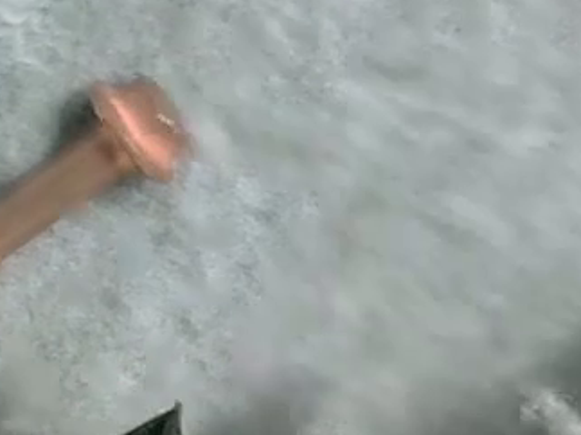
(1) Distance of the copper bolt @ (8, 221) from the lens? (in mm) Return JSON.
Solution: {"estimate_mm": 145}
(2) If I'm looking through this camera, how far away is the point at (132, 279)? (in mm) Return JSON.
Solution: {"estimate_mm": 155}
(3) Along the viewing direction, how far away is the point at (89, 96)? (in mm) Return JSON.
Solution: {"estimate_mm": 143}
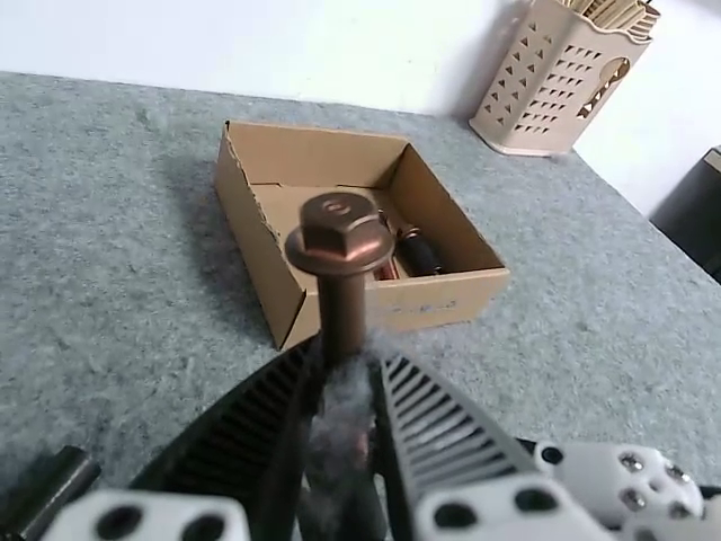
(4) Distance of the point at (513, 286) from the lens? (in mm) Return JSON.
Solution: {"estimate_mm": 414}
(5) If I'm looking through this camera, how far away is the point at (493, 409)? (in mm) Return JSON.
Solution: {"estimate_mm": 312}
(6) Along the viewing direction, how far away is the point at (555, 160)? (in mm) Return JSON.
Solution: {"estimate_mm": 648}
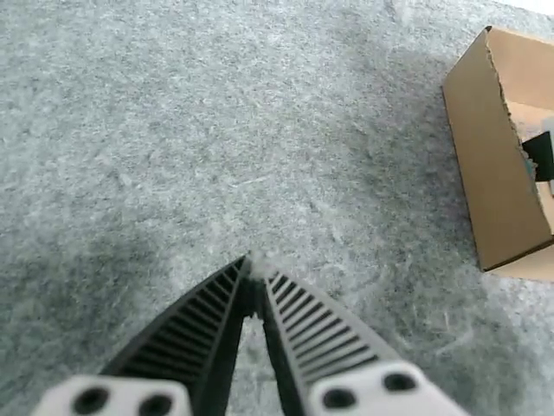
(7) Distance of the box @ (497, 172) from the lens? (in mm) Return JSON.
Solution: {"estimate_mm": 222}
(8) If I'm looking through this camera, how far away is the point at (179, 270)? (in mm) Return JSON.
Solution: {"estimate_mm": 183}
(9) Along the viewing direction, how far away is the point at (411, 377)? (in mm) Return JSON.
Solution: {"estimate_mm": 75}
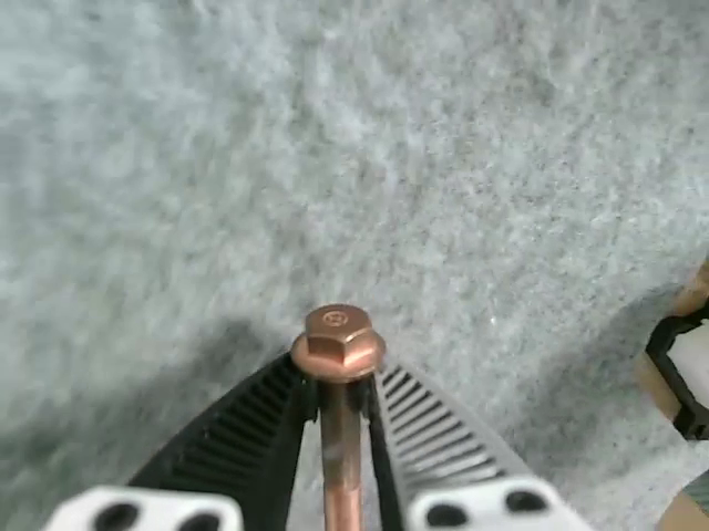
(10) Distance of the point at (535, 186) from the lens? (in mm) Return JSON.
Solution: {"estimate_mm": 148}
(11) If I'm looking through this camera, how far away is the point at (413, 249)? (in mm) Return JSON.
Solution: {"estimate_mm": 143}
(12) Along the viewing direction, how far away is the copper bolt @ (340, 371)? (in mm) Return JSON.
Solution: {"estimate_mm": 109}
